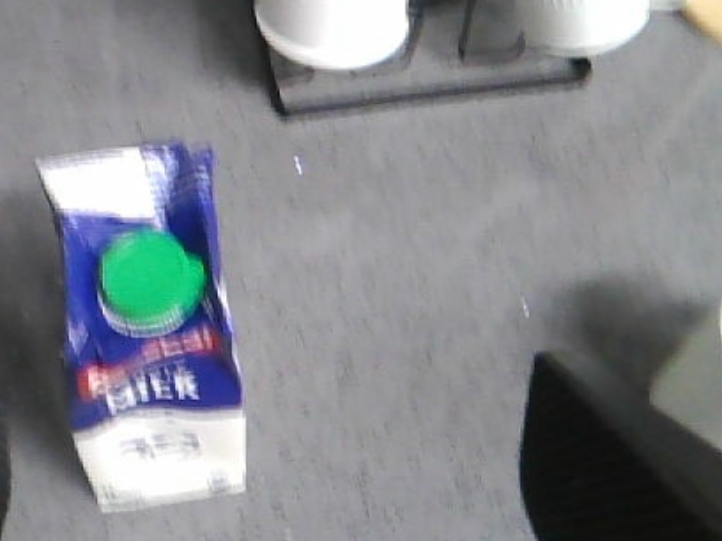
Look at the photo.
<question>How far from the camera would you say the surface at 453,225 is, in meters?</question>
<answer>About 0.565 meters.</answer>
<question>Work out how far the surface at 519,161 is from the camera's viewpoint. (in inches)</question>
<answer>Looks like 23.5 inches.</answer>
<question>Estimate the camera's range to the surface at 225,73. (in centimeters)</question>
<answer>Maybe 60.7 centimeters.</answer>
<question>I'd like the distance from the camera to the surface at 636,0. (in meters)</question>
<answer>Roughly 0.544 meters from the viewpoint.</answer>
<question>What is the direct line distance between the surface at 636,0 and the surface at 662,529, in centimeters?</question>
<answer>Approximately 52.0 centimeters.</answer>
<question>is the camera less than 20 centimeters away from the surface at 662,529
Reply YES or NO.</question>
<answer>YES</answer>
